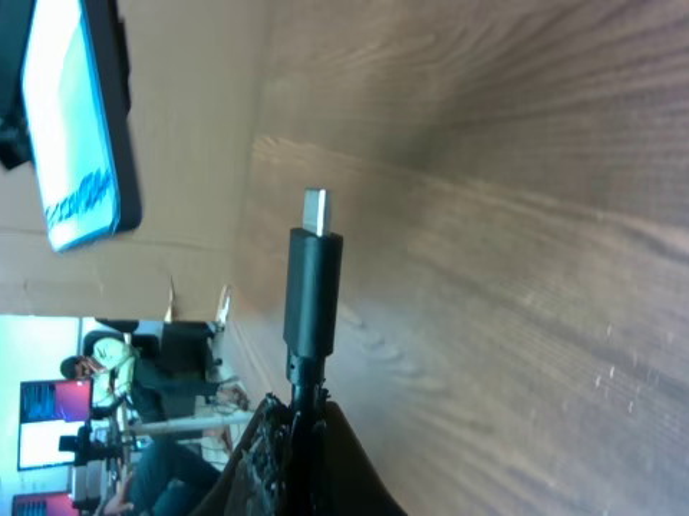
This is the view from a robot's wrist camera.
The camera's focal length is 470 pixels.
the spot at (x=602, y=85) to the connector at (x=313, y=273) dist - 28 centimetres
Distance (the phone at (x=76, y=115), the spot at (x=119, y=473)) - 235 centimetres
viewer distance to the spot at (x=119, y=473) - 202 centimetres
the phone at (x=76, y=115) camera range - 12 centimetres
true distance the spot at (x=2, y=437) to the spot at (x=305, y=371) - 424 centimetres
